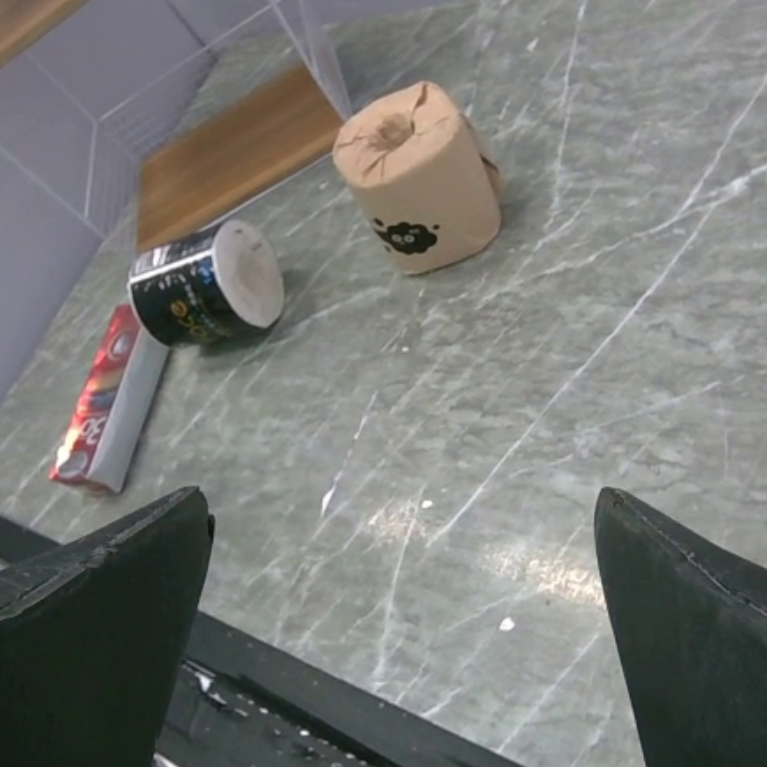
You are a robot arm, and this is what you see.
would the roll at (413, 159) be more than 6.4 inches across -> no
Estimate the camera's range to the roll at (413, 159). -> about 510 millimeters
